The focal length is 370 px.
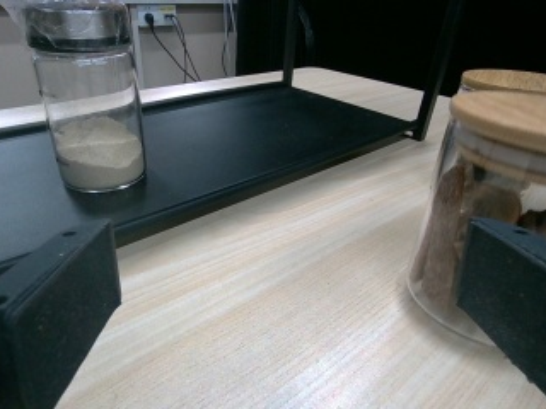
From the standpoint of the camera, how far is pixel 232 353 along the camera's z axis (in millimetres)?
152

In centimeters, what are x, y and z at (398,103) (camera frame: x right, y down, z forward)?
(16.4, -13.4, 49.3)

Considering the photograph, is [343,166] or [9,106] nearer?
[343,166]

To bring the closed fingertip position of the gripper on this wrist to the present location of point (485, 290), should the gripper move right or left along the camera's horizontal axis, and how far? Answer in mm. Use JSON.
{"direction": "right", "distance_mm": 38}

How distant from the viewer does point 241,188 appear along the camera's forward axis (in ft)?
0.81

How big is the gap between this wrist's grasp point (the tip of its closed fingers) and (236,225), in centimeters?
12.0

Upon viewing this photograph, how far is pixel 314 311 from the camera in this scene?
17.5 cm

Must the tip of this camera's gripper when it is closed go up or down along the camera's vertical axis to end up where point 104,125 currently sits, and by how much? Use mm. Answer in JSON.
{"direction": "up", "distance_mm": 55}

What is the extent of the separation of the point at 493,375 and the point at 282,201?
0.15 metres

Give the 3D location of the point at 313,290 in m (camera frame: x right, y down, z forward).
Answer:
(0.020, 0.043, 0.186)

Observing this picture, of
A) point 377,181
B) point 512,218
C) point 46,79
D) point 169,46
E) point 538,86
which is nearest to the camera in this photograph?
point 512,218

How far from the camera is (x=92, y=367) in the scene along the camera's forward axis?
0.464ft

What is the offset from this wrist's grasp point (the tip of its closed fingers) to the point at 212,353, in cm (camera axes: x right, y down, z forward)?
(-3.0, 5.4, 3.7)

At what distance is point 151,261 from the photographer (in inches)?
7.78

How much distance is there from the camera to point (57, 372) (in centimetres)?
6.1

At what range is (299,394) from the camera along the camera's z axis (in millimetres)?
139

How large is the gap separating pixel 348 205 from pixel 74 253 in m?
0.21

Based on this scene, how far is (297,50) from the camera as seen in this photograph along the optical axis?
57.65 inches

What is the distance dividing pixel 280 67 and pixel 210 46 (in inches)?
16.77

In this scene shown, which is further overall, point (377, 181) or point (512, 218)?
point (377, 181)

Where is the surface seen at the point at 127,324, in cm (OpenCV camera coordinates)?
(-6.5, 5.3, 16.1)

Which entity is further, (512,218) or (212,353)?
(212,353)

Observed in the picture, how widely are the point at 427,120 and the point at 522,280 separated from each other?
332mm

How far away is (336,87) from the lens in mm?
547

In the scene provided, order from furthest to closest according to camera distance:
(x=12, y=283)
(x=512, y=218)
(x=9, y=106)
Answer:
(x=9, y=106), (x=512, y=218), (x=12, y=283)

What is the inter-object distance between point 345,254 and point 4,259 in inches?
6.95

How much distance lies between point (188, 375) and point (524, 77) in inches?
10.50
